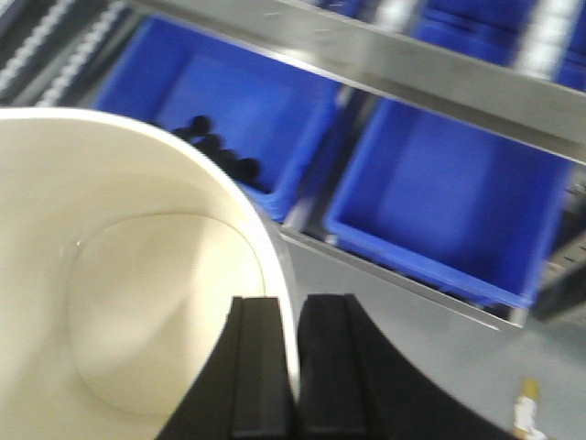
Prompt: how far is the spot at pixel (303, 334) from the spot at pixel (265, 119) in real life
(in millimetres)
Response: 993

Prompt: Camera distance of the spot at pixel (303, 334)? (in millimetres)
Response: 96

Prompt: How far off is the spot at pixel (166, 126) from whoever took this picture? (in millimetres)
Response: 986

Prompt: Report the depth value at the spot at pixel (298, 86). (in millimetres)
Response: 1069

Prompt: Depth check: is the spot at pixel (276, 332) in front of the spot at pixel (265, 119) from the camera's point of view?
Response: yes

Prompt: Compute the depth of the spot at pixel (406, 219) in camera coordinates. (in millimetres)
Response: 879

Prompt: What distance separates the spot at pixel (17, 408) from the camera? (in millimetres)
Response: 146

